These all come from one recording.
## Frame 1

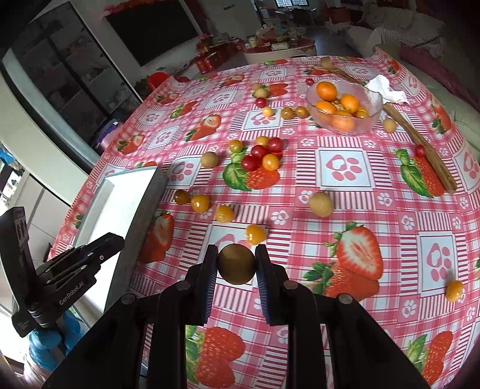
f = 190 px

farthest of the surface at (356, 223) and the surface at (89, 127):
The surface at (89, 127)
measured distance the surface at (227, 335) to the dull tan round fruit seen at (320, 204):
163 mm
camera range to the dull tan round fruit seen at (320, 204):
170 mm
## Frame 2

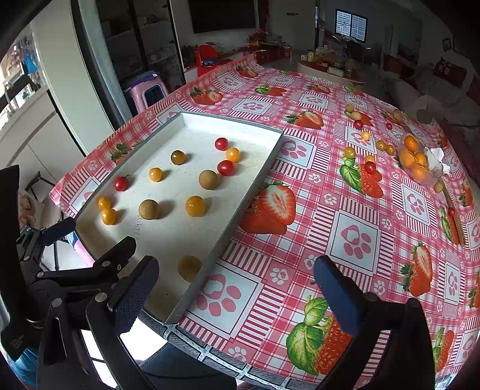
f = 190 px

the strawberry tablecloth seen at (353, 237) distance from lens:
193 mm
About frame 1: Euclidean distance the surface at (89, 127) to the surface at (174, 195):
1773 mm
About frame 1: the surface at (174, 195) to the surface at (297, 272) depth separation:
91 mm
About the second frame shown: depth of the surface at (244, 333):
147 mm
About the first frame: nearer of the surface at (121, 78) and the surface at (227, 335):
The surface at (227, 335)
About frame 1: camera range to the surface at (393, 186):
162 mm
